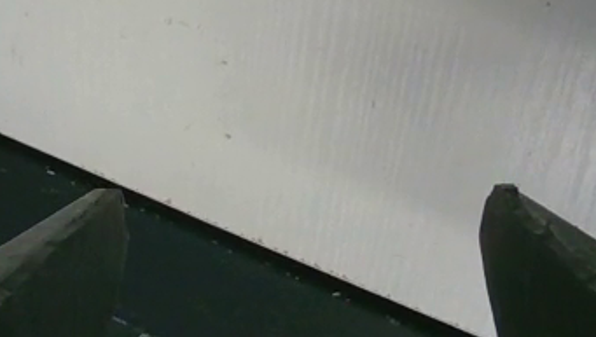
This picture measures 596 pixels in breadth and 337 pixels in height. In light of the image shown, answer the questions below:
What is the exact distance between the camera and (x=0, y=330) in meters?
0.09

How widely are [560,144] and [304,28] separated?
9.2cm

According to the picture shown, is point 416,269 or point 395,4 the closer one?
point 395,4

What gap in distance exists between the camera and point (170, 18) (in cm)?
28.4

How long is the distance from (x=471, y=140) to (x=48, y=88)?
0.627 feet

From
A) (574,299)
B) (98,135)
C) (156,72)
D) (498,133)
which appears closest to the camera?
(574,299)

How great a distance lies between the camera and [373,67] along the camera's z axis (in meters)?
0.25

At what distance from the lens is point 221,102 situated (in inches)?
11.28

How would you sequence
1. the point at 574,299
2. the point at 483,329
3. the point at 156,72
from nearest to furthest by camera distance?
1. the point at 574,299
2. the point at 483,329
3. the point at 156,72

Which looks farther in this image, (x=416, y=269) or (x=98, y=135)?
(x=98, y=135)

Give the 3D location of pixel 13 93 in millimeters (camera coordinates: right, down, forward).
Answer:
(-131, -35, 346)

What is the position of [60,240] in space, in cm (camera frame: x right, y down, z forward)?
(-3.5, 1.0, 11.3)

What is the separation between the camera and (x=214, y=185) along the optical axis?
0.30m

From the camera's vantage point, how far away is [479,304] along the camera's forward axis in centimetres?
26.1

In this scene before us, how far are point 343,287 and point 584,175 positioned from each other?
104 millimetres

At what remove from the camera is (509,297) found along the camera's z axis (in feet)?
0.44

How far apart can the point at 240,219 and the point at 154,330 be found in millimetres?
87

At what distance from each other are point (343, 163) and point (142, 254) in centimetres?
11.9

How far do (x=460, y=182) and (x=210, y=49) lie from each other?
104 millimetres

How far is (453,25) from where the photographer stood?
230mm

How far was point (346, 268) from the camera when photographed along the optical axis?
28.5 centimetres

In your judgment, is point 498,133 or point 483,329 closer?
point 498,133

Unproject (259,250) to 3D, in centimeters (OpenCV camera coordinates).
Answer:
(-1.5, 3.2, 30.7)
